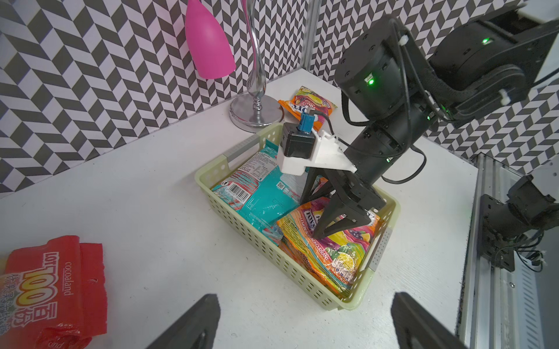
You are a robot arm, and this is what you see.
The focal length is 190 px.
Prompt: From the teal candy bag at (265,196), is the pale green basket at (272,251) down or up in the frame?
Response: down

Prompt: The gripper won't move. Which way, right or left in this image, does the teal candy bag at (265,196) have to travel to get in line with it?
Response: right

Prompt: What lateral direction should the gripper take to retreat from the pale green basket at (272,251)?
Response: right

